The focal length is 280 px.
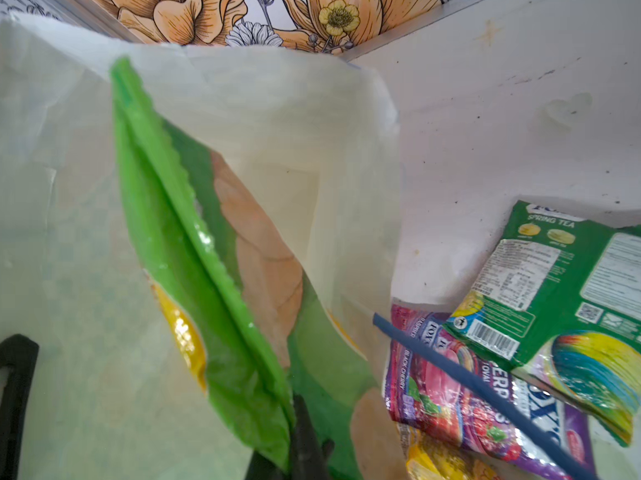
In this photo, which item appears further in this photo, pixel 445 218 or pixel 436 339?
pixel 445 218

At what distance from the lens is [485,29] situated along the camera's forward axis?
0.394 meters

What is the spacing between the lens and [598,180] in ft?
0.995

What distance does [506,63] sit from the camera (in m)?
0.370

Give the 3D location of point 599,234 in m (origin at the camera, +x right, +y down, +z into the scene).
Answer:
(0.229, -0.004, 0.265)

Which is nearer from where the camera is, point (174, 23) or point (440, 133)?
point (440, 133)

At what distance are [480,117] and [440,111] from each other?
1.92 inches

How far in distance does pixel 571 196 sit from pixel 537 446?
0.718 feet

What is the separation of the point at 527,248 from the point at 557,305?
0.051 m

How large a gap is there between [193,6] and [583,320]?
0.631 meters

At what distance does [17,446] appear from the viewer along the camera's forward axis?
11.8 centimetres

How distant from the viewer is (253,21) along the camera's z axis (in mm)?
479

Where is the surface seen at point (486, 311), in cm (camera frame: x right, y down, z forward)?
(15.4, 6.4, 28.3)

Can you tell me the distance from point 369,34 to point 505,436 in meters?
0.547

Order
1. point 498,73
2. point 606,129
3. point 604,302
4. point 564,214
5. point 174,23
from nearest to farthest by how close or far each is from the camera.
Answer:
1. point 604,302
2. point 564,214
3. point 606,129
4. point 498,73
5. point 174,23

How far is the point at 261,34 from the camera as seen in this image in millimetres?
501

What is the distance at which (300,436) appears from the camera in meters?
0.070

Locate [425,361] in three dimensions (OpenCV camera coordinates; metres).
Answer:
(0.108, 0.121, 0.306)

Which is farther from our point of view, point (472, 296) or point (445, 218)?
point (445, 218)

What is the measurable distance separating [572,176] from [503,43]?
17.7cm

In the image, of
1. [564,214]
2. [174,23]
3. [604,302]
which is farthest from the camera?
[174,23]

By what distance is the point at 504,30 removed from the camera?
1.249 feet

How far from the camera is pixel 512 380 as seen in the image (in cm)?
27.1
